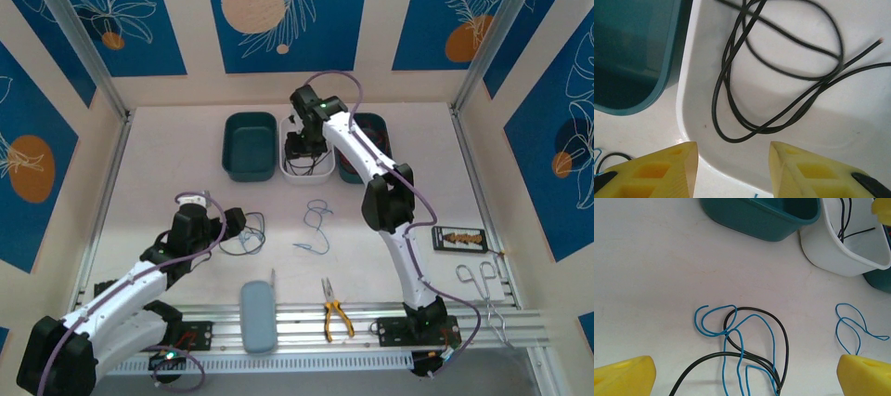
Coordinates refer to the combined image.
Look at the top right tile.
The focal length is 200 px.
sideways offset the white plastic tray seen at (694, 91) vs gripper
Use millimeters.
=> Around 30 millimeters to the left.
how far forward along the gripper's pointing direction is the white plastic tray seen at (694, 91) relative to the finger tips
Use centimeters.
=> 6.2 centimeters more.
